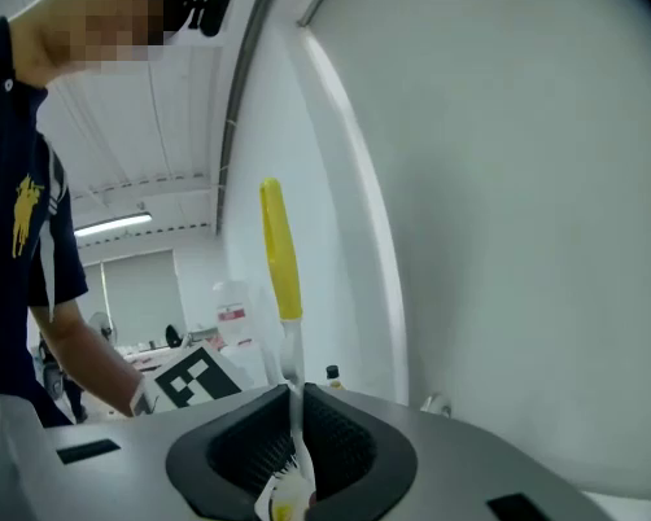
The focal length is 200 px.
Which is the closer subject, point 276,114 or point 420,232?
point 420,232

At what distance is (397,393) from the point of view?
1.728 feet

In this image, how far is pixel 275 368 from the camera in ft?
3.829

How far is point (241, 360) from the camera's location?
1153 millimetres

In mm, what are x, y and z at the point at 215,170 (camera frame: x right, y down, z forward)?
(-1283, -1120, 2078)

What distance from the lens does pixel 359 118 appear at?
607 millimetres

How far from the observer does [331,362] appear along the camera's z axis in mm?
621

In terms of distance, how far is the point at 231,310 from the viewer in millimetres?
1233

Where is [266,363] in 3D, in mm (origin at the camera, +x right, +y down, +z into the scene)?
(-423, 747, 1259)

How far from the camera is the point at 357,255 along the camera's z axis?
1.782 feet

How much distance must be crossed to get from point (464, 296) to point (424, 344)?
0.583 ft

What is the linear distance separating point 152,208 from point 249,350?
2880 millimetres

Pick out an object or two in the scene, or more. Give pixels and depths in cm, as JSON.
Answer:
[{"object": "thin brush handle", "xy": [283, 259], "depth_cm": 9.8}]

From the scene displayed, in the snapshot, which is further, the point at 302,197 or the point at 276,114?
the point at 276,114

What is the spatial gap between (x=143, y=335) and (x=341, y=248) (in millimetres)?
4557

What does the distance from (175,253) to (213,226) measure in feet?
3.181

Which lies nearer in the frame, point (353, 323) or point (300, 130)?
point (353, 323)

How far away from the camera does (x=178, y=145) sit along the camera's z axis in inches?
65.68
